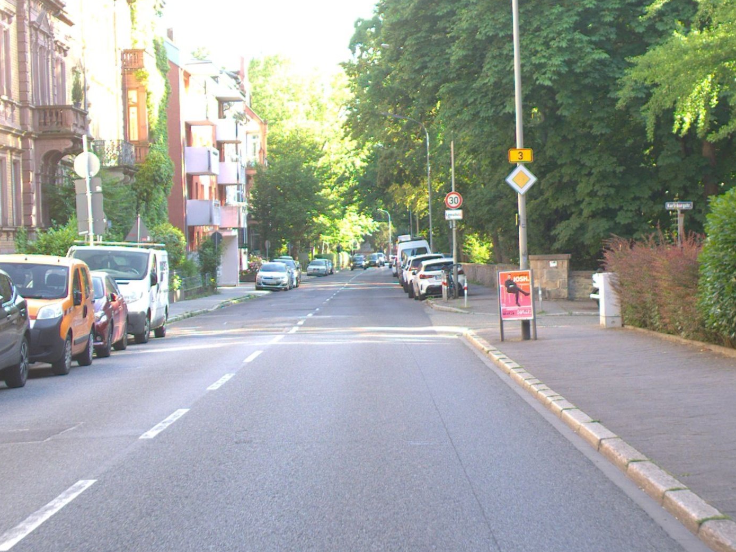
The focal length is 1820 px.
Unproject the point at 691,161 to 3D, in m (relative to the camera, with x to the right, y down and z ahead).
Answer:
(9.95, -3.50, 55.68)

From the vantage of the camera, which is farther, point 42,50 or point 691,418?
point 42,50

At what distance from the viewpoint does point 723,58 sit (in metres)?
41.8

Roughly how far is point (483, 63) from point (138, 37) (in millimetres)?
21006

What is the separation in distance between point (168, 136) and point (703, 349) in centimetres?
5189

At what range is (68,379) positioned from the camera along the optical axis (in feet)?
81.3

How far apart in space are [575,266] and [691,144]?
520 centimetres

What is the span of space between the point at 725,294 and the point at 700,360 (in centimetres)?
100

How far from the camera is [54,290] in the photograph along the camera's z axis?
93.5ft

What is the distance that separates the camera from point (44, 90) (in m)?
53.3

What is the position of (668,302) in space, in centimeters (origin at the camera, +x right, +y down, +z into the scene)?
(503, 44, 3030)

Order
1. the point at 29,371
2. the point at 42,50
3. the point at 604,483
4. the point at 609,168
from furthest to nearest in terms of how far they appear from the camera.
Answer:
the point at 609,168 > the point at 42,50 > the point at 29,371 > the point at 604,483

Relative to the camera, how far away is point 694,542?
1013 cm

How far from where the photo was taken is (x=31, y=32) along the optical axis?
5274cm

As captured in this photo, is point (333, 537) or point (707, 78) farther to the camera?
point (707, 78)

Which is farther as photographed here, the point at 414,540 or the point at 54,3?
the point at 54,3

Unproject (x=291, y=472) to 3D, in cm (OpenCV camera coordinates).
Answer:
(-54, 138, 1284)

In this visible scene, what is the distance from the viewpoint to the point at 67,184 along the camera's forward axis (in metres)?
55.4

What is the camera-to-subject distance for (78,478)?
12721 millimetres

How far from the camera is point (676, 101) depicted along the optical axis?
46955 mm

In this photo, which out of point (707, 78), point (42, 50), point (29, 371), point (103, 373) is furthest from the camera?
point (42, 50)

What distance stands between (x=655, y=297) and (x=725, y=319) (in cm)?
779

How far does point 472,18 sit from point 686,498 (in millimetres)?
46977
